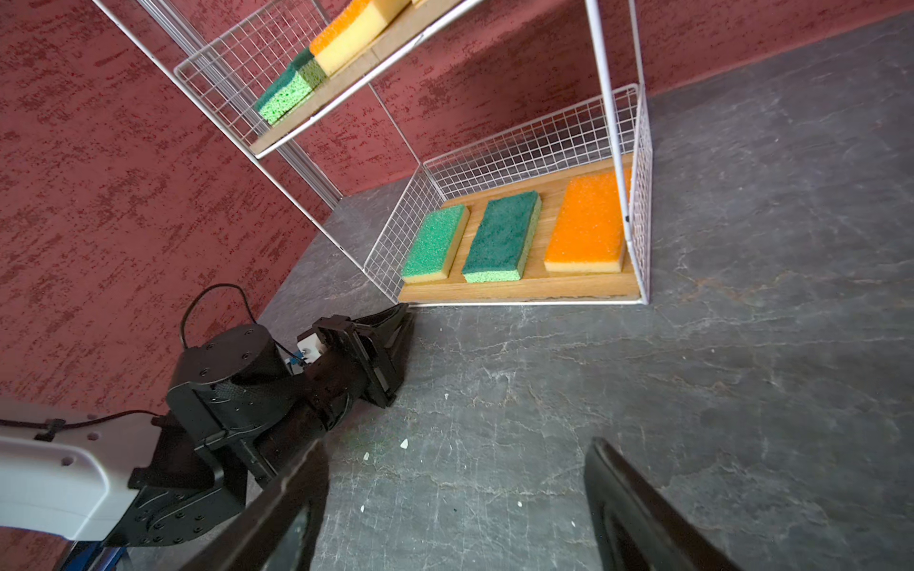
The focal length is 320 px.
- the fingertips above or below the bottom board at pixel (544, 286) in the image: below
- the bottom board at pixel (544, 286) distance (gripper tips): 25.3 cm
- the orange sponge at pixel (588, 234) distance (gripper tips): 26.7 cm
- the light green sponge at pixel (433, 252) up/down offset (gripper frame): 7.9 cm down
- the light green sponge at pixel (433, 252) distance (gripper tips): 34.6 cm
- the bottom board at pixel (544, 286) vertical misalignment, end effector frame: 6.7 cm down
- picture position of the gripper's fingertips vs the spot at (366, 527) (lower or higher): higher
